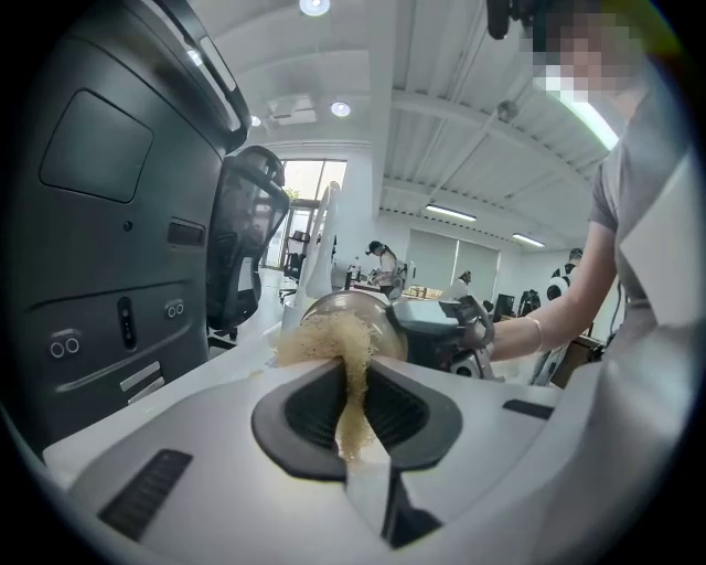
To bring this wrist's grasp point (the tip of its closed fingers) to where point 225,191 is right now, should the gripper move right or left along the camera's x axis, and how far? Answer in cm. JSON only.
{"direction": "left", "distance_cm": 44.8}

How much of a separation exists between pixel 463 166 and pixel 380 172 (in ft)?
4.48

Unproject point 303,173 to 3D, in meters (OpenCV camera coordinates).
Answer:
(-1.435, -3.105, 4.537)

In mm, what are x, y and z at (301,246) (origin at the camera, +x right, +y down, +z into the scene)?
(-808, -467, 2652)

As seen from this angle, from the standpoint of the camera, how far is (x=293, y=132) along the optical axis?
3.73m

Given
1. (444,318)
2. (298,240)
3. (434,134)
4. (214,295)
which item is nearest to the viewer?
(444,318)

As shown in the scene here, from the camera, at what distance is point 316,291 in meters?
0.17

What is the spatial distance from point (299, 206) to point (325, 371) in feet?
17.48

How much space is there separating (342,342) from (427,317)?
87 millimetres

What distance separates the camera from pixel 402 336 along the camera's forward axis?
0.458 ft

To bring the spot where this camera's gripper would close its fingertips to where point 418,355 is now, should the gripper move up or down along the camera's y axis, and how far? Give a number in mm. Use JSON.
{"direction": "down", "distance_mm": 34}

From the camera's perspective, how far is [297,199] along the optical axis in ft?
15.34

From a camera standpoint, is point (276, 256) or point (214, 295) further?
point (276, 256)

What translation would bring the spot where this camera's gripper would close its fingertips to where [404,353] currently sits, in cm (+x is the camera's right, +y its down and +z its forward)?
(4.1, 1.8, 2.9)

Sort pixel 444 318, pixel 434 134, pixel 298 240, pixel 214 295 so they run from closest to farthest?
pixel 444 318
pixel 214 295
pixel 434 134
pixel 298 240

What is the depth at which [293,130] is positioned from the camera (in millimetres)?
3711

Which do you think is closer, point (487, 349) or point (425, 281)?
point (487, 349)

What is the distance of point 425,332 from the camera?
0.464ft

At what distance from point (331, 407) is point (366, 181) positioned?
16.040 ft

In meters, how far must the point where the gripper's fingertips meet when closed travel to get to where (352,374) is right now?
0.02

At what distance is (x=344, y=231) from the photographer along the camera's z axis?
4.39m

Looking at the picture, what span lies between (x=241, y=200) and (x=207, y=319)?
0.51 m

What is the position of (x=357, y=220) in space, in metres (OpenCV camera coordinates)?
(0.193, -1.479, 4.344)

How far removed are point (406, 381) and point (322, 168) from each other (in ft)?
18.20

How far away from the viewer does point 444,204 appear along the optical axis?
10.263 ft

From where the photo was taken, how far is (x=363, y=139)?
356.3 centimetres

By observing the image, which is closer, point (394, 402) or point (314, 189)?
point (394, 402)
